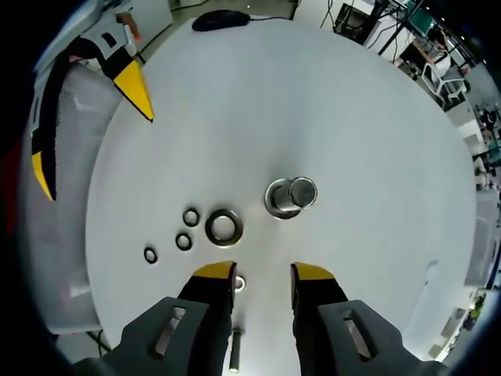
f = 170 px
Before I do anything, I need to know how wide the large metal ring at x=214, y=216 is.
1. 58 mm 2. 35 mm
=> 2. 35 mm
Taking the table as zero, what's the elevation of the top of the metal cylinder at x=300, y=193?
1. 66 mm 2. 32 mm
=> 1. 66 mm
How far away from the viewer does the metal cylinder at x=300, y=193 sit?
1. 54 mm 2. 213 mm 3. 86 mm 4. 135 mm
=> 3. 86 mm
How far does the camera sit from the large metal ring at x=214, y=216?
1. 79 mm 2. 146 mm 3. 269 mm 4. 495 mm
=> 2. 146 mm
